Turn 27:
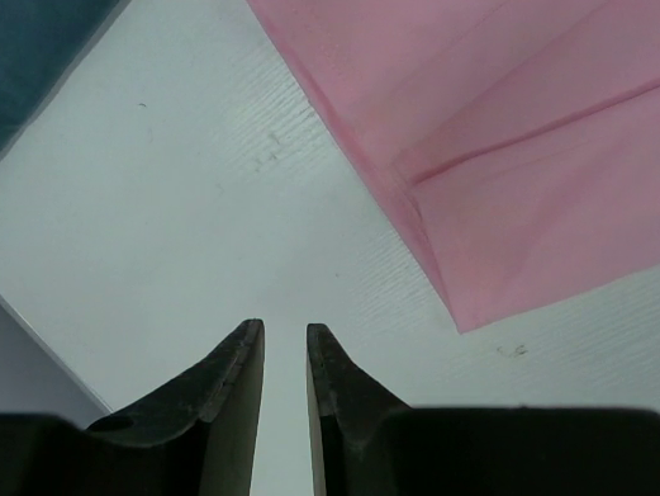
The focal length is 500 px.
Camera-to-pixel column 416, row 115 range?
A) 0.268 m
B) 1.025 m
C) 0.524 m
A
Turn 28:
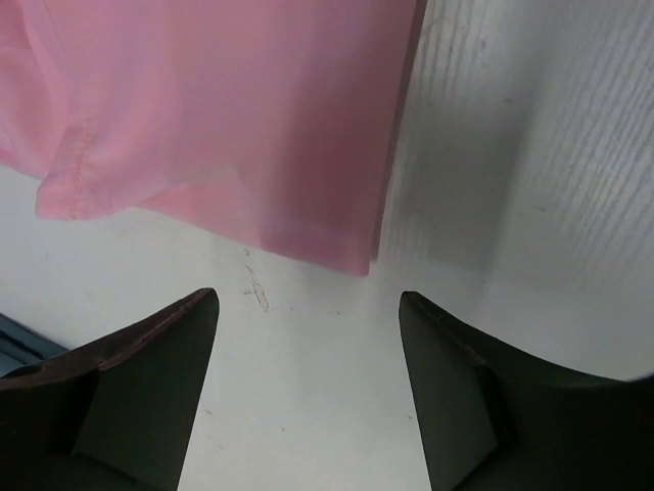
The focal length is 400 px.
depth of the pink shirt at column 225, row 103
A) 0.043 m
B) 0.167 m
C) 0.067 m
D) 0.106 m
B
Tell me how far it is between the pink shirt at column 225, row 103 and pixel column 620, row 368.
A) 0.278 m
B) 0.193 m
B
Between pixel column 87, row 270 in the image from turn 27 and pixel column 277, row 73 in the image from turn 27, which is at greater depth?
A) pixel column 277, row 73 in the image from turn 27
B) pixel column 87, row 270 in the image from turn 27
B
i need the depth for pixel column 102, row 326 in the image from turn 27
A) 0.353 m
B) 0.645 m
A
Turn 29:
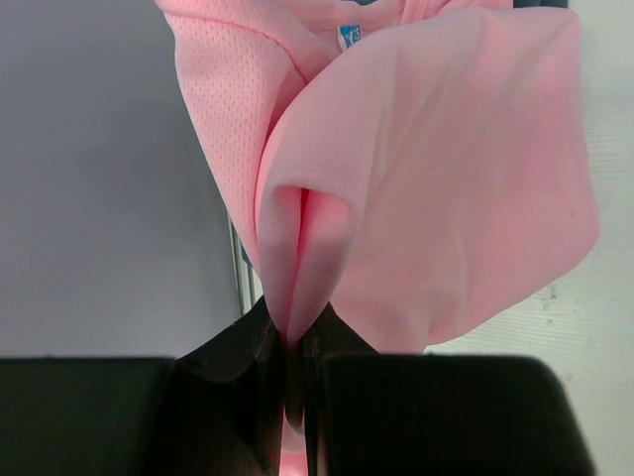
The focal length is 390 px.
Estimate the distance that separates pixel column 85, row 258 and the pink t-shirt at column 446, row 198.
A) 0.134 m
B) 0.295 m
B
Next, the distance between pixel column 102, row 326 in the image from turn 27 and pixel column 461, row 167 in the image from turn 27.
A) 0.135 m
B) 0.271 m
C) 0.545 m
B
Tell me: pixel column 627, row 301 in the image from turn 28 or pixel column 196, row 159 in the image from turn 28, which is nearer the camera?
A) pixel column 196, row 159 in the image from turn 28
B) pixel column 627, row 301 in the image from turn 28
B
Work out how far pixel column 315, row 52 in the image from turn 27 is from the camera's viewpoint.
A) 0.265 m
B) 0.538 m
A
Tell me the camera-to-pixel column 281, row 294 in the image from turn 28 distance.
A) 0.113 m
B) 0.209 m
B
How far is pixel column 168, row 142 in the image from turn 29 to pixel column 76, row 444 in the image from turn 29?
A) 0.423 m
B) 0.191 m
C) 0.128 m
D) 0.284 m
A
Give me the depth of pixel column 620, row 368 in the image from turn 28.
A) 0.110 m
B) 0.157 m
B
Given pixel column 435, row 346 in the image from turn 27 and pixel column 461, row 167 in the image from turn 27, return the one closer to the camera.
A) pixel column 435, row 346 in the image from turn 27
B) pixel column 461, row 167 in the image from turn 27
B
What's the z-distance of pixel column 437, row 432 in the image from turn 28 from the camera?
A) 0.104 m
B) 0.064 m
A
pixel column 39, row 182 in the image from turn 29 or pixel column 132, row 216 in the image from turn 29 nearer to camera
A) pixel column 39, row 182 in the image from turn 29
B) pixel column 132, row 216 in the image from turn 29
A
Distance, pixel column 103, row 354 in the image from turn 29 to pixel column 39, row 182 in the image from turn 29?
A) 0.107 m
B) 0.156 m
B
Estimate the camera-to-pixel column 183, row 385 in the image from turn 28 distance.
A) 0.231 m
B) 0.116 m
B
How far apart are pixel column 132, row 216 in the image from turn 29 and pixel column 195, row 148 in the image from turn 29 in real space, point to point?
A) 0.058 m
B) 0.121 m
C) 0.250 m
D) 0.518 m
B
